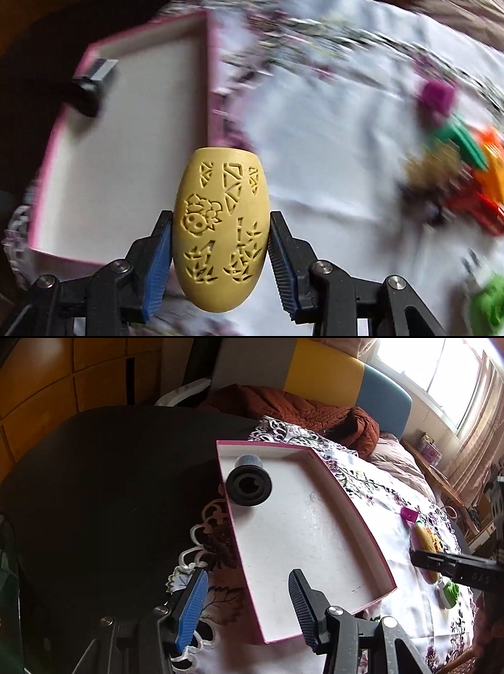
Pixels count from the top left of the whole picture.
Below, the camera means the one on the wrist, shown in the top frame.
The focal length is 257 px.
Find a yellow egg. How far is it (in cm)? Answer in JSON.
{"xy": [220, 235], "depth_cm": 9.7}
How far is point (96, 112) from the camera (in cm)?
27.8
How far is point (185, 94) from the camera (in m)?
0.267
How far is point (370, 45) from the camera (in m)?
0.258
